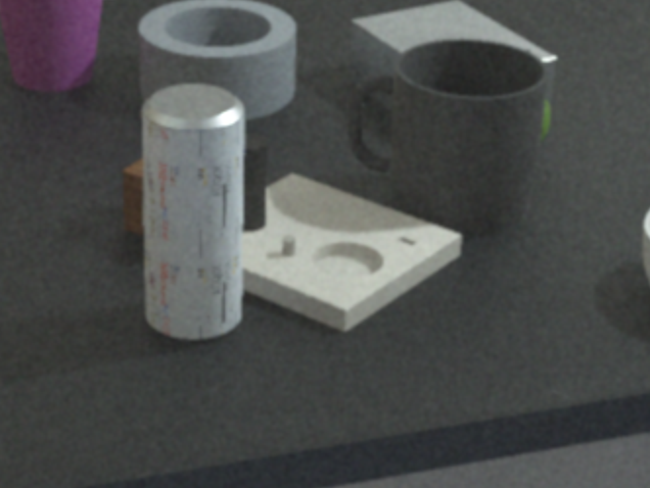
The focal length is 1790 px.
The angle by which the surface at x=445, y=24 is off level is 0°.
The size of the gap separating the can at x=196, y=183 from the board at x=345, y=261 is 2.0 centimeters.
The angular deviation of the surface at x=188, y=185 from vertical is 0°.
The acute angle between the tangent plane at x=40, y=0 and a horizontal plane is 81°.
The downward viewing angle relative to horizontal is 28°.
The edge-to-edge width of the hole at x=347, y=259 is 4.2 centimeters.
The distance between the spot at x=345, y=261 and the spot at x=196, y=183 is 15.5 centimeters.
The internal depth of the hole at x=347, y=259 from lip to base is 0.9 centimeters.
